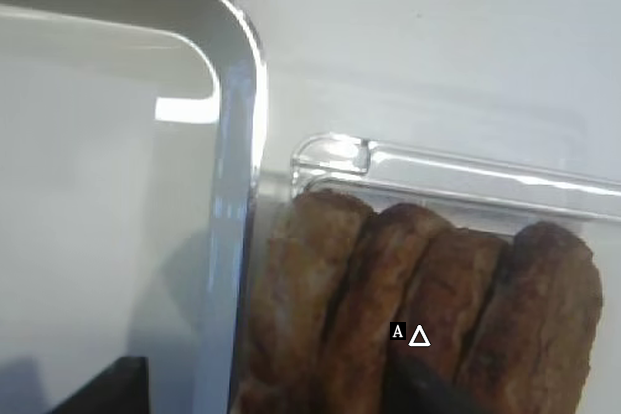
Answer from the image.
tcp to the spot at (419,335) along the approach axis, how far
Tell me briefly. 3.0 centimeters in the pointing direction.
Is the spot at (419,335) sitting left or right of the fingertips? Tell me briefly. right
